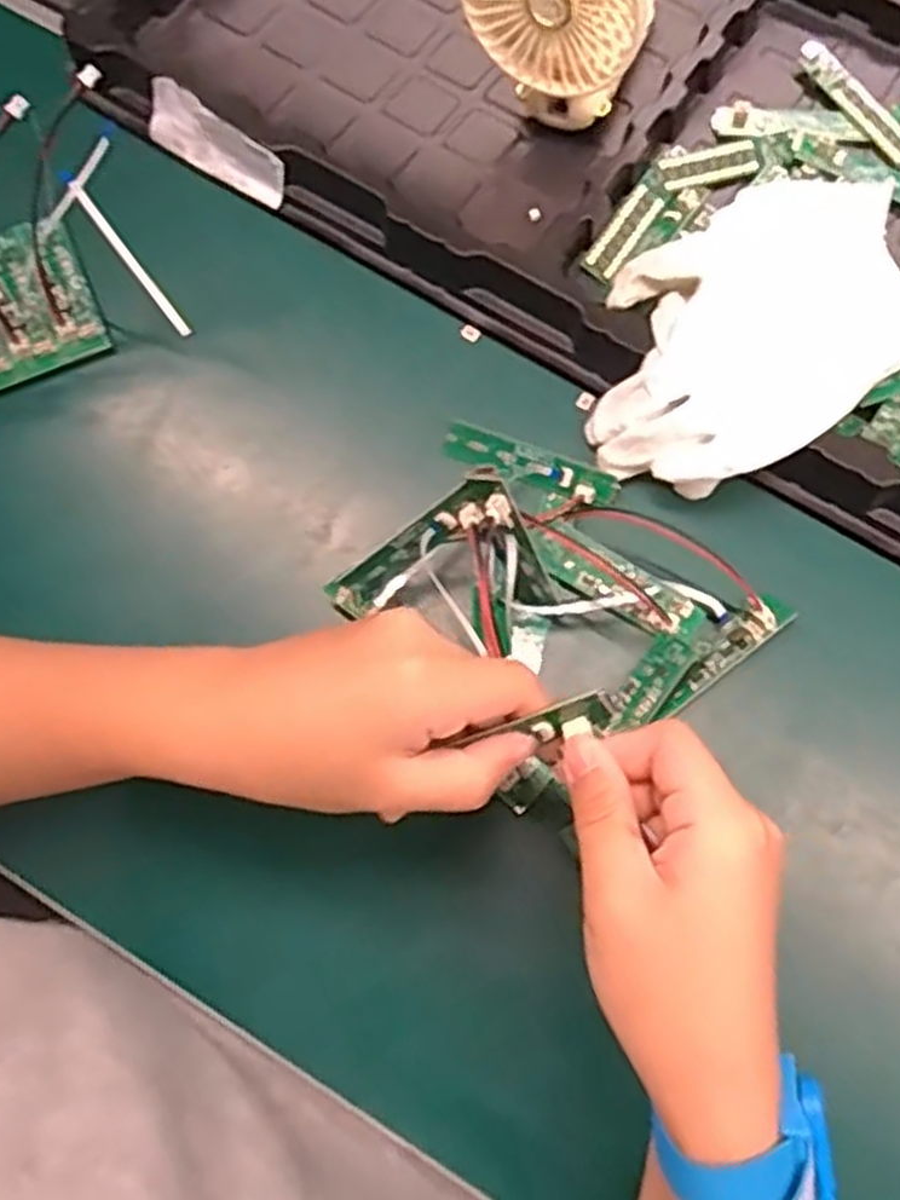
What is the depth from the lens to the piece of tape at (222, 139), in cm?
47.3
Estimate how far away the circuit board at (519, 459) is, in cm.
44.6
